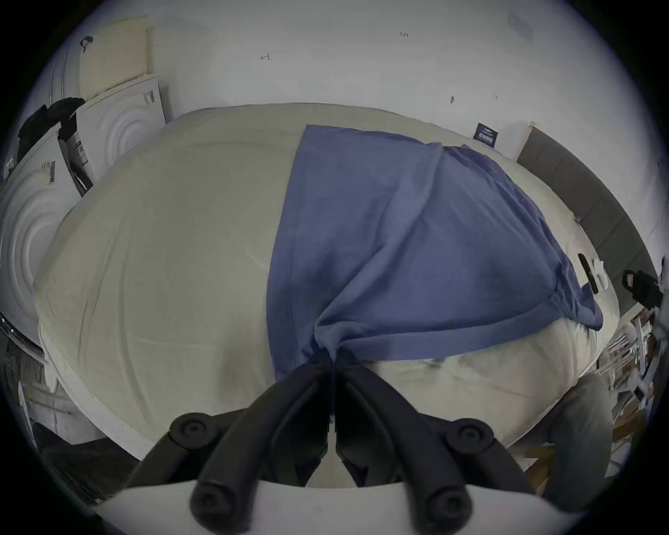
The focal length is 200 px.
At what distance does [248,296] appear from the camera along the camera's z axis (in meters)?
0.150

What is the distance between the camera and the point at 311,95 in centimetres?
73.1

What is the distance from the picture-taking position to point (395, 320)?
0.493 ft

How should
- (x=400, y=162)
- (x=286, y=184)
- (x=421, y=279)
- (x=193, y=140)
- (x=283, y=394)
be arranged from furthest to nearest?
(x=193, y=140) → (x=400, y=162) → (x=286, y=184) → (x=421, y=279) → (x=283, y=394)

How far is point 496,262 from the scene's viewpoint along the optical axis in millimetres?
199

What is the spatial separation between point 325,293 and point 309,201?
120 mm

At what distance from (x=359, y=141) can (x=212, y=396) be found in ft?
1.458

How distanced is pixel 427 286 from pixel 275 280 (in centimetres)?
13.7

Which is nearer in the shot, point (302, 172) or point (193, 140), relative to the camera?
point (302, 172)

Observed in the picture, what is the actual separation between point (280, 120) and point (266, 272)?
1.631 ft

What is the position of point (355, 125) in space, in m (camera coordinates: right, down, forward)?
(0.057, -0.390, 0.448)

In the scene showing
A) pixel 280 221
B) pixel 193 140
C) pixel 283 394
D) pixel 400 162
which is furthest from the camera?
pixel 193 140

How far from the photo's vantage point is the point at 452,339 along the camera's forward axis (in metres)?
0.138

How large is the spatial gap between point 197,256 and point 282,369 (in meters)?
0.137

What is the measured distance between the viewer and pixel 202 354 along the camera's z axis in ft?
0.388

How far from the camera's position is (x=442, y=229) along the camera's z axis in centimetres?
22.0

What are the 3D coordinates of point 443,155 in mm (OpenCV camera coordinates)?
(253, -264, 370)

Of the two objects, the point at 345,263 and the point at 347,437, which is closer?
the point at 347,437

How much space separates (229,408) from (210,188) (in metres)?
0.266

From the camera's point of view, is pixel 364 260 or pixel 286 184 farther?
pixel 286 184

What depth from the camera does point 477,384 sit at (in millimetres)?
120

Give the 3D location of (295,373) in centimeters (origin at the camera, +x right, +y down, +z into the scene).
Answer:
(-1.8, 4.8, 8.2)

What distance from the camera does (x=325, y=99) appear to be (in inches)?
29.50
